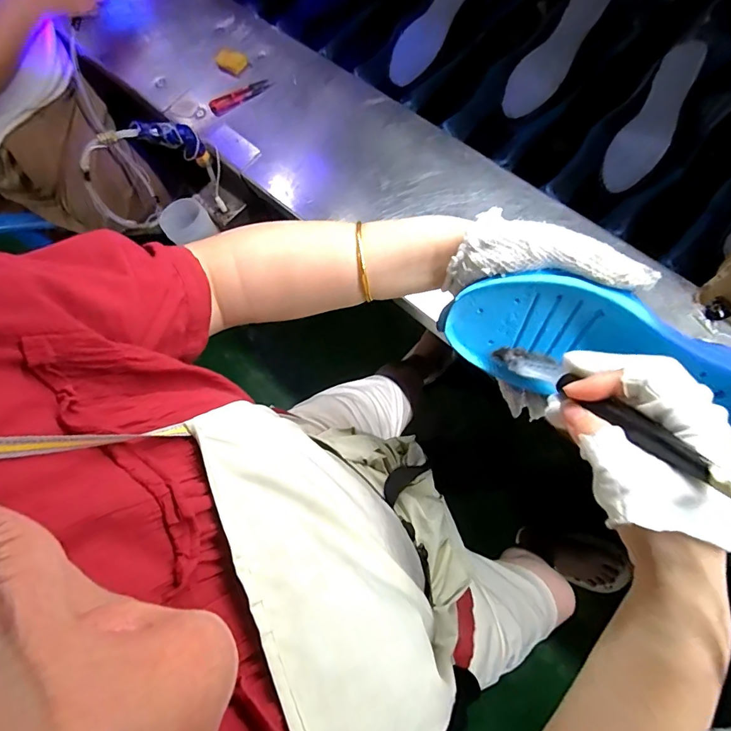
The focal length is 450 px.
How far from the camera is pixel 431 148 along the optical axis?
646 mm

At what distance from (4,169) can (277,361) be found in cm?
75.1

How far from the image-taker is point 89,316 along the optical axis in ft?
0.77

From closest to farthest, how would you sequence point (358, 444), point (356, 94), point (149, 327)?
point (149, 327), point (358, 444), point (356, 94)

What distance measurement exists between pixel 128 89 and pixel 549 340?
2.780 ft

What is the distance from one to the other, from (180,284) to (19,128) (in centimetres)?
88.0

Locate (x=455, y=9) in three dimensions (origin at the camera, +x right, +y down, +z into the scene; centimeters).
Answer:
(14.6, -57.9, 72.5)

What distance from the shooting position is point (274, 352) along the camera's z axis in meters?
1.36

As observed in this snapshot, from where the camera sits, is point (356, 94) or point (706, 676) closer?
point (706, 676)

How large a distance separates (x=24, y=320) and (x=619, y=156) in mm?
733

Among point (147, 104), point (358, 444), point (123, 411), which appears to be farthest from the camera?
point (147, 104)

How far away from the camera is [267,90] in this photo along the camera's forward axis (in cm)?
72.3

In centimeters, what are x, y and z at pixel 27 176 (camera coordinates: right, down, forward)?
(-67.6, -37.8, 89.6)

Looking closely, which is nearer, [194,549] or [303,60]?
[194,549]

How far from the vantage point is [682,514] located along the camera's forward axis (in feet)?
0.68

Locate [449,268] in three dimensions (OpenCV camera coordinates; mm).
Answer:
(61, -70, 323)

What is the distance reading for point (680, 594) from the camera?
0.21 meters

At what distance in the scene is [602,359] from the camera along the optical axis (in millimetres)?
274

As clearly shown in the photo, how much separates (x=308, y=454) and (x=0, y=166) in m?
1.01

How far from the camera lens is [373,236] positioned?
333 millimetres

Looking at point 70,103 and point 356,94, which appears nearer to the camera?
point 356,94

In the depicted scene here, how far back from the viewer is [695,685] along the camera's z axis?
203mm

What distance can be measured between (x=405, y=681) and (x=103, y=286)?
0.859 ft
